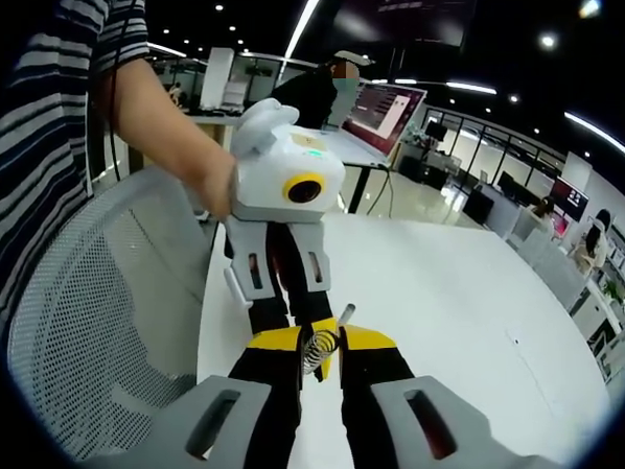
Question: Report the depth value at the surface at [236, 203]. (Unit: m) Just the number.
Answer: 0.14

Question: What depth would a depth sensor at the camera report for the surface at [424, 151] in m? Just the number.
Answer: 4.43

Question: Which one is less deep in the scene, the surface at [476, 301] or the surface at [409, 187]?
Answer: surface at [476, 301]

Question: Depth reading at the surface at [391, 271] in m? Just the number.
Answer: 0.43

Question: Along the camera's optical axis, how much farther is the surface at [177, 75] than the surface at [367, 211] in m? Just the number.
Answer: 1.07

Question: What is the true 3D distance from the surface at [391, 271] to the surface at [177, 75] in m? Just the number.
Answer: 6.41

